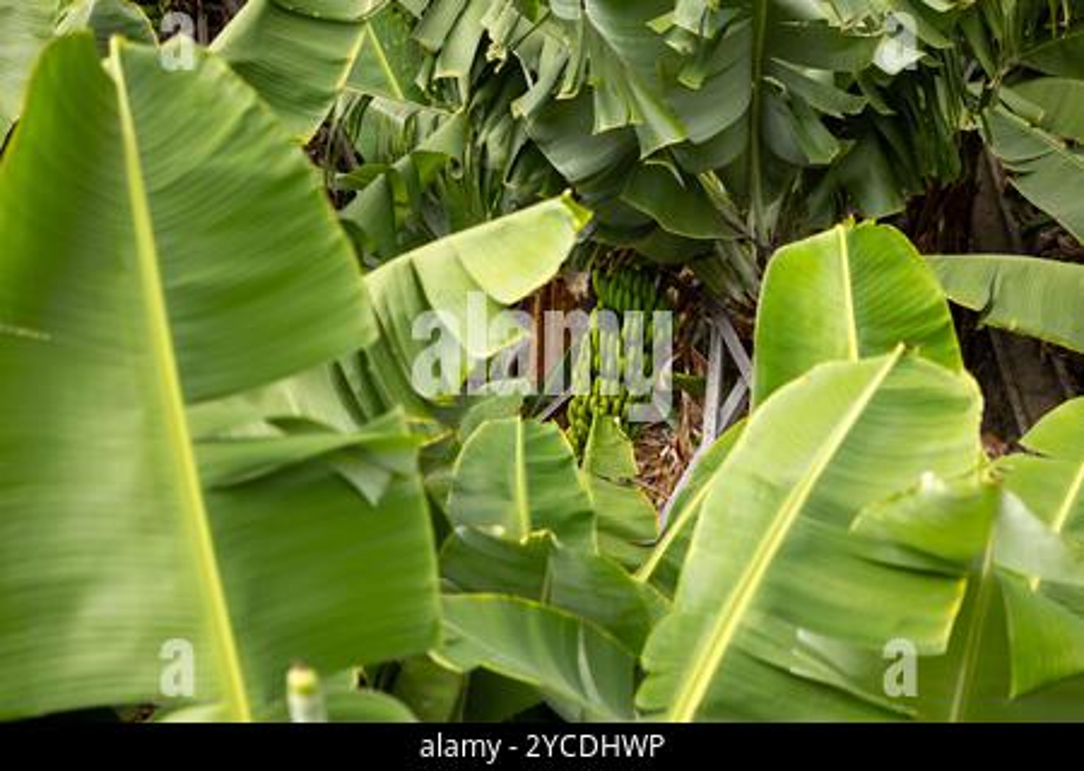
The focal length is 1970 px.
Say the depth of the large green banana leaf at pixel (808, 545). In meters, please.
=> 4.166 m from the camera.
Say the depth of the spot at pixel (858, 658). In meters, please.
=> 4.150 m from the camera.
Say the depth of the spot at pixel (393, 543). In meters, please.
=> 4.021 m from the camera.
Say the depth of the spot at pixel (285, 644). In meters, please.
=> 3.982 m from the camera.
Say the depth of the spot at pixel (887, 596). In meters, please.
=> 4.103 m from the camera.
